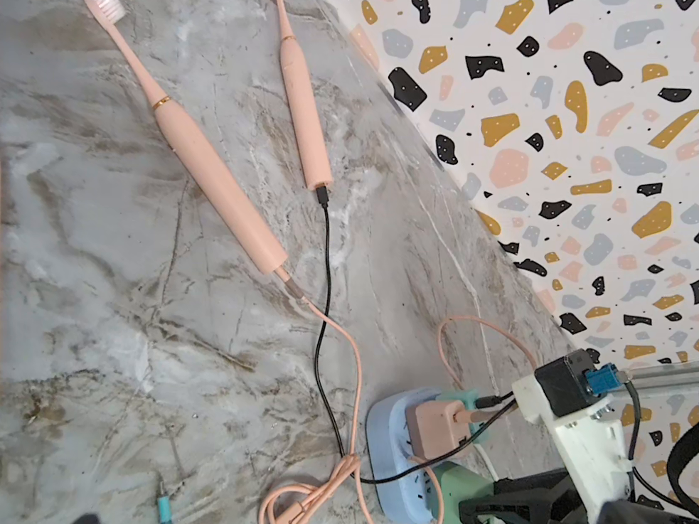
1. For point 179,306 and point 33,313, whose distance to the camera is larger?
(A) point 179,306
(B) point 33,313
(A)
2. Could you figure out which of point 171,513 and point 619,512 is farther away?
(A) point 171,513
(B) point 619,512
(A)
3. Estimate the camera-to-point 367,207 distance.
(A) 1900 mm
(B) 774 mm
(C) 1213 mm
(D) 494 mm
(D)
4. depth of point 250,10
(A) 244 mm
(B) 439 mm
(B)
